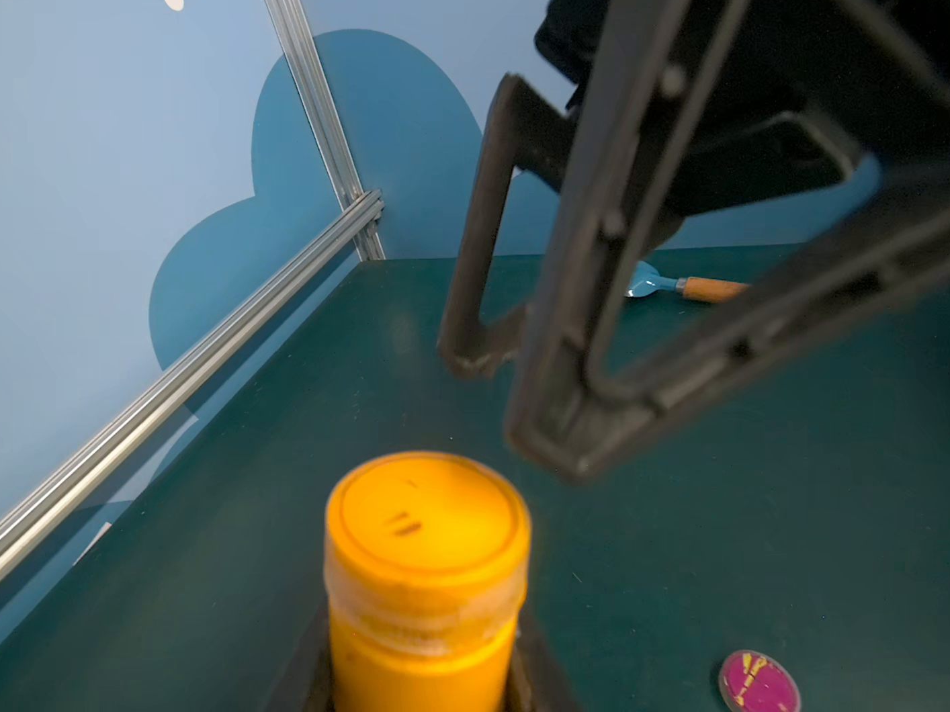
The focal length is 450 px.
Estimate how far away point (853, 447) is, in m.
0.321
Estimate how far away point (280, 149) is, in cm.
63.5
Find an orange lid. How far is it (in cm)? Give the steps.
Pixel: (428, 520)
Opposite edges: (325, 550), (527, 557)
Span in the image = √((527 − 325)² + (557 − 550)²) = 202 px
Actual span ≈ 2.9 cm
Depth = focal length × actual span / span in the image = 450 × 2.9 / 202 = 6.5 cm
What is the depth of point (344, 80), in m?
0.656
